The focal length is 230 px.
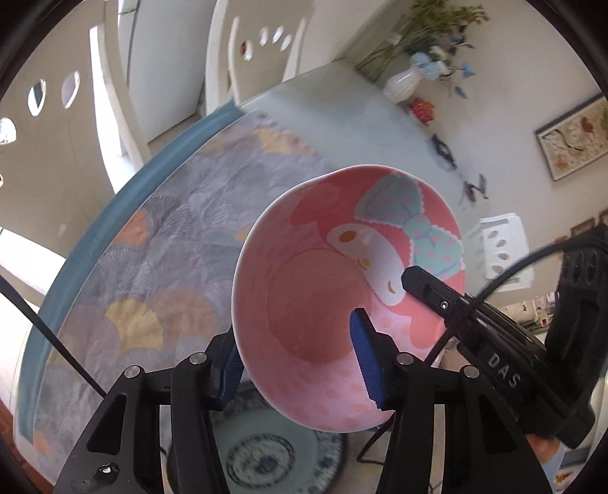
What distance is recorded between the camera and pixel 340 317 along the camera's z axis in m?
0.164

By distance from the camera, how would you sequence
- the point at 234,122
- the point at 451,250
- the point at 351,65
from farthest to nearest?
the point at 351,65
the point at 234,122
the point at 451,250

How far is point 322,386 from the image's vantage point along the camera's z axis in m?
0.121

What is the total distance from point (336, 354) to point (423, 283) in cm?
7.8

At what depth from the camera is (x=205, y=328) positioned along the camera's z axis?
0.591 ft

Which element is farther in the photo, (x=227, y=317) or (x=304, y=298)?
(x=227, y=317)

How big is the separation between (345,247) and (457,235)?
0.078 meters

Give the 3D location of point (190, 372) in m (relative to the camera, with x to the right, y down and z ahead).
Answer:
(-0.038, 0.041, 0.066)

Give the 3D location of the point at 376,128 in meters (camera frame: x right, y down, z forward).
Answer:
(0.173, -0.291, 0.468)

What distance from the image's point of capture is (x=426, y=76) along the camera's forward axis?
49.9 centimetres

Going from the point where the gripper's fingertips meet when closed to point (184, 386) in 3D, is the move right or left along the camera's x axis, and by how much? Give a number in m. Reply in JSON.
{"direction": "left", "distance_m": 0.037}

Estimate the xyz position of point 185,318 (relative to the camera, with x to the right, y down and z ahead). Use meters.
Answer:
(-0.097, 0.054, 0.174)

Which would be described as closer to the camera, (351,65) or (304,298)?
(304,298)

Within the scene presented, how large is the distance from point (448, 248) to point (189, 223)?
8.38 inches

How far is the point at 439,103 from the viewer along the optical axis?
23.91 inches

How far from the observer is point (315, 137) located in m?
0.338

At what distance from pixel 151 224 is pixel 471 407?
0.242m

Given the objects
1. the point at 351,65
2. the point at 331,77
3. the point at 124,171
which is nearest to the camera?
the point at 331,77

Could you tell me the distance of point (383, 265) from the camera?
16.4cm

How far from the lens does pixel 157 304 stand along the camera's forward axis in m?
0.165

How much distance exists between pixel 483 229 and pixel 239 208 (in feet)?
3.172

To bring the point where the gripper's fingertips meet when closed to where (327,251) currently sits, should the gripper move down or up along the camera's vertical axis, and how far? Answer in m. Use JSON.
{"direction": "up", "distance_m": 0.036}

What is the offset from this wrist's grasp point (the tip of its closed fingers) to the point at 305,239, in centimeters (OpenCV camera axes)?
(0.2, -4.4, 1.7)

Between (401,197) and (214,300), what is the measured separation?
16.8 centimetres

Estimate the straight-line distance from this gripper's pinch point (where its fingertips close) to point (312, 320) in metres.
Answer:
0.029

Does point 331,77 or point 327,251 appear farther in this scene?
point 331,77

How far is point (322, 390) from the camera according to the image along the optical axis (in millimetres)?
115
